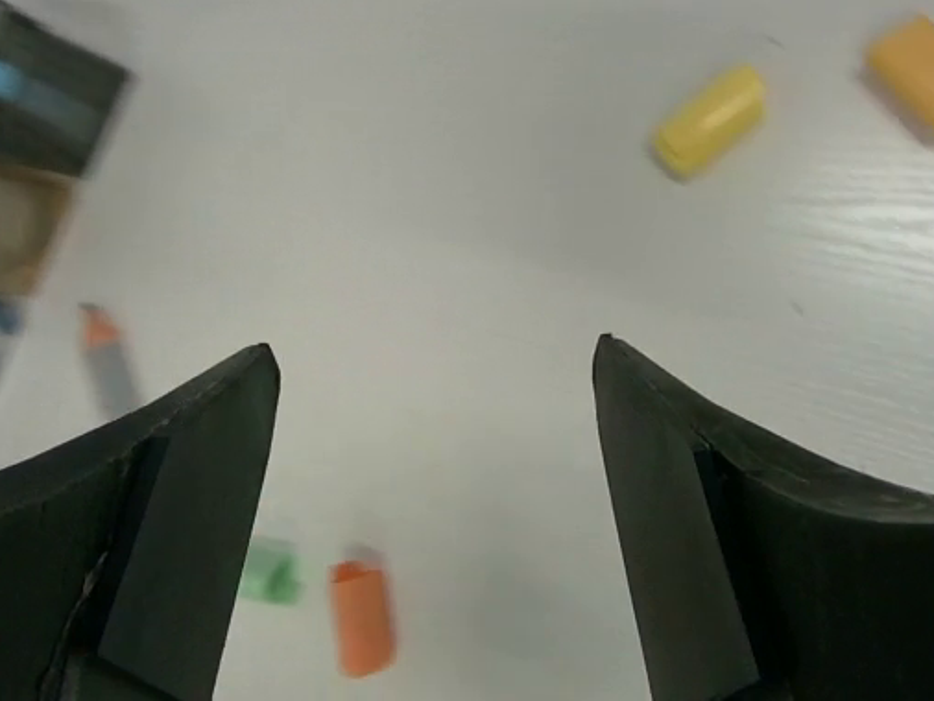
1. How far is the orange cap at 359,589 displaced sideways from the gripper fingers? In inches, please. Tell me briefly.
Close to 1.5 inches to the left.
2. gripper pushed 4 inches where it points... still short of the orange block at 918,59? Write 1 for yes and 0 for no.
1
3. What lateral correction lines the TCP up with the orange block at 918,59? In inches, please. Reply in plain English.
Roughly 6.3 inches to the right for the orange block at 918,59.
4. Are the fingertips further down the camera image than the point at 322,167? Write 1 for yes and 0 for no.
1.
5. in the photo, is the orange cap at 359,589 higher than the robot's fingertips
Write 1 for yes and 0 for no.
0.
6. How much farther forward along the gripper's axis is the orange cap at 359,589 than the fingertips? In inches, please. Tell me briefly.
That'd be 0.4 inches.
